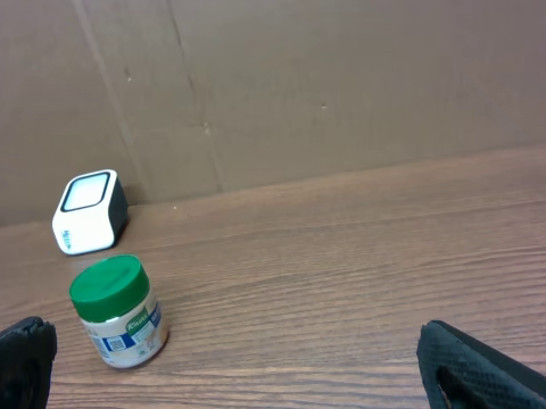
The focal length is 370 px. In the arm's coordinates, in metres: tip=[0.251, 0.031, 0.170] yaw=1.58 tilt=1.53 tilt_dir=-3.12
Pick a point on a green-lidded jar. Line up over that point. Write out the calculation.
Green-lidded jar: at (112, 294)
Going straight down, the gripper lands: below the image
Offset right in the image ≈ -0.135 m
Offset up in the image ≈ 0.165 m
Image right, in the arm's axes = (cos(yaw), sin(yaw)) = (cos(1.58), sin(1.58)) = (-0.009, 1.000)
Image up, in the arm's axes = (-sin(yaw), cos(yaw)) = (-1.000, -0.009)
Move = offset right × image right + offset up × image up = -0.135 × (-0.009, 1.000) + 0.165 × (-1.000, -0.009) = (-0.164, -0.136) m
Target = tip + move = (0.251, 0.031) + (-0.164, -0.136) = (0.087, -0.105) m
Length of the move = √((-0.164)² + (-0.136)²) = 0.213 m
Lined up to begin with (within 0.02 m)? 0.213 ≥ 0.02, so no
